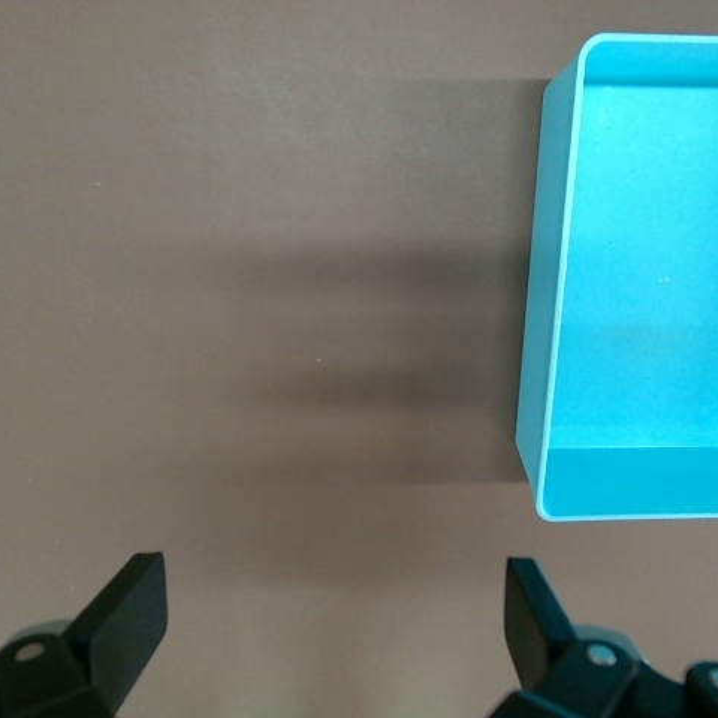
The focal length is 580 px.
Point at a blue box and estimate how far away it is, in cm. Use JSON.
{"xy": [685, 392], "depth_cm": 50.8}
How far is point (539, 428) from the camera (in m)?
0.418
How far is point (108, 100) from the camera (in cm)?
42.7
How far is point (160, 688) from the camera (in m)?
0.585
